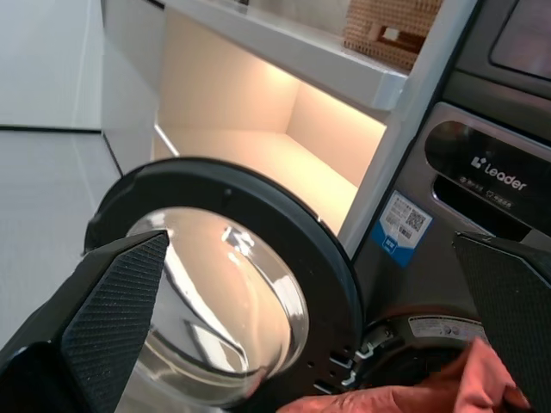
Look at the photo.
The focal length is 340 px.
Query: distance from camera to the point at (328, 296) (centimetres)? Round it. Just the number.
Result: 41
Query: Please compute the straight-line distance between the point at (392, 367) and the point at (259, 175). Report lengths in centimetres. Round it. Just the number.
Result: 31
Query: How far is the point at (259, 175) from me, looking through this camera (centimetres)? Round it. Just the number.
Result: 37
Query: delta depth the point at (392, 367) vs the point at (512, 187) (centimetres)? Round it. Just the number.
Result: 14
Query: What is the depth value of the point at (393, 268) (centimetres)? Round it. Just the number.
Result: 41
